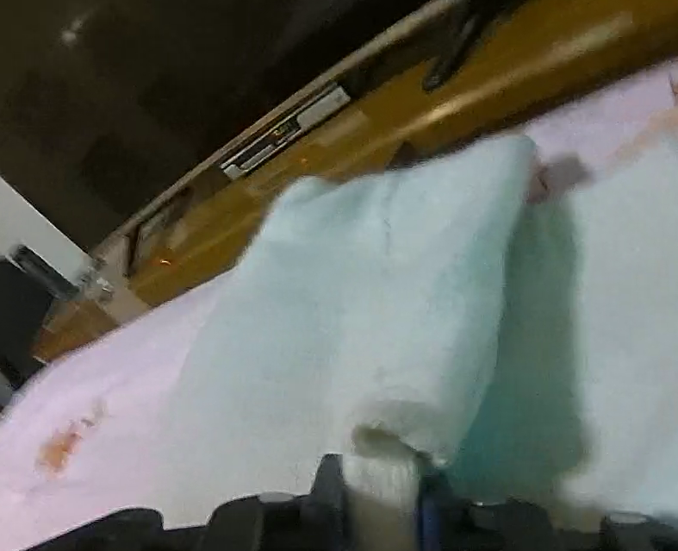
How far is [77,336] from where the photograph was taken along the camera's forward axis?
130.1 centimetres

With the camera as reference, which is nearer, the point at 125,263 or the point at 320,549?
the point at 320,549

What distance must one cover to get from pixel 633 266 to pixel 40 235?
2.082 m

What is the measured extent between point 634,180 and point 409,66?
2.281 feet

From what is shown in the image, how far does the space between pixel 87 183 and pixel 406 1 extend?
0.761 m

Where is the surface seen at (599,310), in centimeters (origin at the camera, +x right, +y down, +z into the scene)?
(7.2, 0.9, 16.8)

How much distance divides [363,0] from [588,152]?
1.916 ft

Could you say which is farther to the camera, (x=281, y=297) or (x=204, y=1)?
(x=204, y=1)

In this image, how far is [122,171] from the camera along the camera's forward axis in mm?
1138

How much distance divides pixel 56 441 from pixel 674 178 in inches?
19.39

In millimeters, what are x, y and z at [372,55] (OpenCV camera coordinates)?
(41, -289, 807)

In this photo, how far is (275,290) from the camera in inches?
8.17

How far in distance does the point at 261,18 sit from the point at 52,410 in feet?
1.834

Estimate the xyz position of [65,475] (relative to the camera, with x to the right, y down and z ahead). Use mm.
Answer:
(-199, 140, 416)

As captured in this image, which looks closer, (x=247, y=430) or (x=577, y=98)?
(x=247, y=430)

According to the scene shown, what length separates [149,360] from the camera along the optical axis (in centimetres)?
44.4

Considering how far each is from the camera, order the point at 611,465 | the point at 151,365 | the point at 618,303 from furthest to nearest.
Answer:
the point at 151,365 > the point at 618,303 > the point at 611,465

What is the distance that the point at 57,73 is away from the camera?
1.005 meters

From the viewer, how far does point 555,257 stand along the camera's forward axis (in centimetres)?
18.3

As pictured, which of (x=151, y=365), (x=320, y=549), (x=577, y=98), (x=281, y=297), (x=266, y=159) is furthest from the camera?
(x=266, y=159)

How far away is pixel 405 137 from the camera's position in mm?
671

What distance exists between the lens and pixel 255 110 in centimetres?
93.9

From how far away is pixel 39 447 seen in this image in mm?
519
